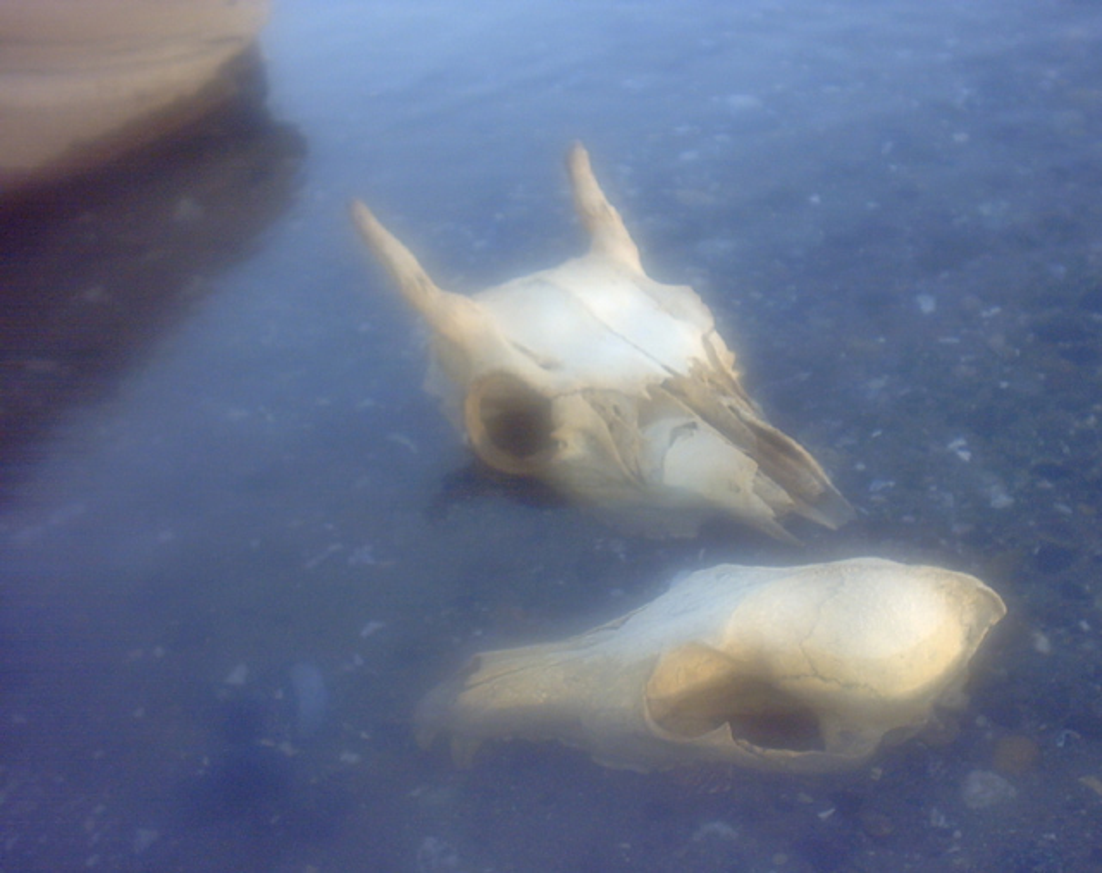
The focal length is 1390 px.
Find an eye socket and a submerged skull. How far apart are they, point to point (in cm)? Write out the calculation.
Eye socket: pixel (727, 701), depth: about 47.7 cm
Submerged skull: pixel (737, 672), depth: about 47.5 cm
Gap across the image: about 1.1 cm
Depth gap = 47.7 - 47.5 = 0.2 cm
Distance = sqrt(gap across the image^2 + depth gap^2) = sqrt(1.1^2 + 0.2^2) = 1.1 cm
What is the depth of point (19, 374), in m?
0.673
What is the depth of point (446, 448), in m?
0.599
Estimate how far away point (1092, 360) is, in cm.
61.1
